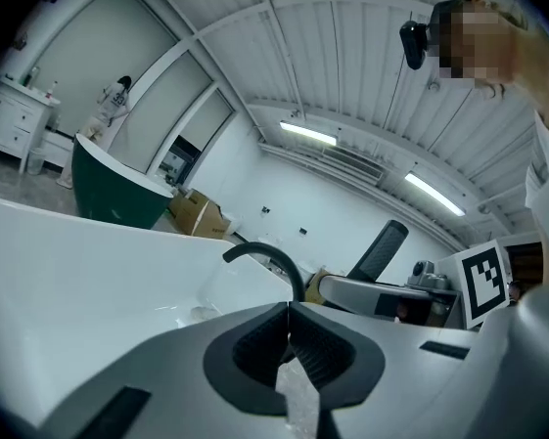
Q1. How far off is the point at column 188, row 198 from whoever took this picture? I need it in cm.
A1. 233.4 cm or so.

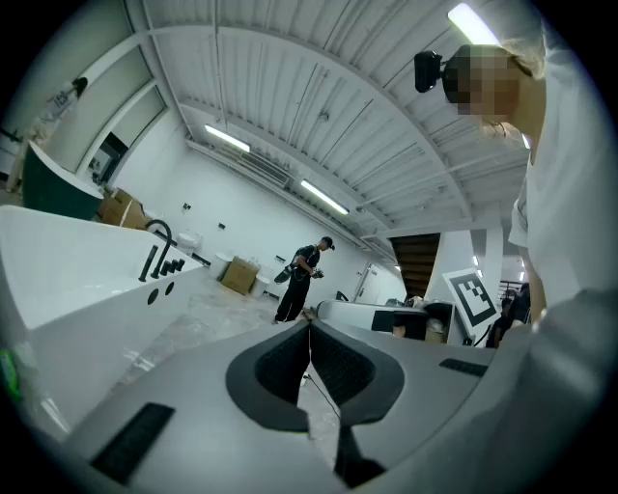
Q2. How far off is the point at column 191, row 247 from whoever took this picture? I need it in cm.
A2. 286.3 cm or so.

